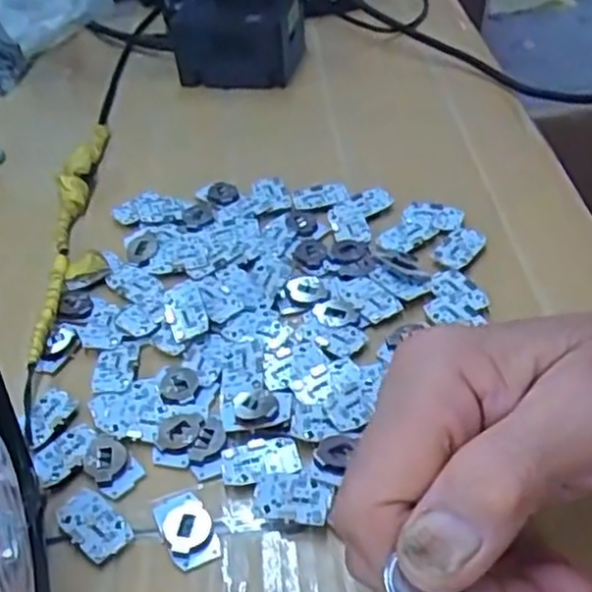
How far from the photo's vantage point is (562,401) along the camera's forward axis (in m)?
0.178

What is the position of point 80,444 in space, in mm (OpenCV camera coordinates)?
(-86, 59, 282)

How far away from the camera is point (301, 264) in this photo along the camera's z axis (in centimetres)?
35.9

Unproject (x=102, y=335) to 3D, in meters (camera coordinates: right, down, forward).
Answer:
(-0.088, 0.018, 0.327)

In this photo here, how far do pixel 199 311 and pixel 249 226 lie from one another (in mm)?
76

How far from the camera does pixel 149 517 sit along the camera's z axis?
263 mm

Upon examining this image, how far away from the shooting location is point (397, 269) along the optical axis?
1.142 feet

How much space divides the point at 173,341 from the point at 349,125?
225mm

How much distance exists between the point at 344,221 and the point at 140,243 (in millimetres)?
104

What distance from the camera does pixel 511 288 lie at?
0.343 meters

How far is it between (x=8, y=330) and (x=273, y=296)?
0.227m

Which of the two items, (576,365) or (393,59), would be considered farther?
(393,59)

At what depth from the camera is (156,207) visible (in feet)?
1.301

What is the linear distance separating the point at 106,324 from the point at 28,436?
66mm

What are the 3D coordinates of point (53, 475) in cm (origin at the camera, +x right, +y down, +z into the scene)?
(-9.4, 7.0, 27.2)

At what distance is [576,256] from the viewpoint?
40.0 cm

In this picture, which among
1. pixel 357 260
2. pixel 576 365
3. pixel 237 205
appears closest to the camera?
pixel 576 365

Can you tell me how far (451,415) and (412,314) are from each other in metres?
0.145

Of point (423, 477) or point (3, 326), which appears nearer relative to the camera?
point (423, 477)

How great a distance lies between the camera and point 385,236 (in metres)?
0.370

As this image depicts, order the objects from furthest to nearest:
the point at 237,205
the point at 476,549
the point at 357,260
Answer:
the point at 237,205
the point at 357,260
the point at 476,549

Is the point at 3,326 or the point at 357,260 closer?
the point at 357,260

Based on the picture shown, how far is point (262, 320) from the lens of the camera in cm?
32.7
